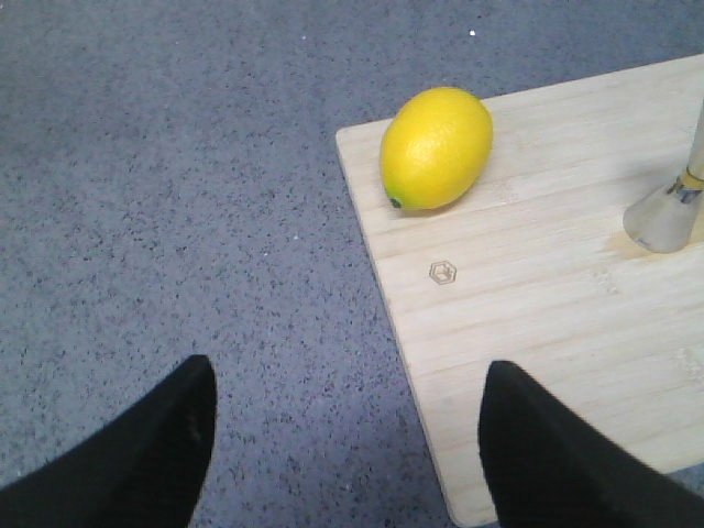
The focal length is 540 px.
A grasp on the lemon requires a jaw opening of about 6.8 centimetres.
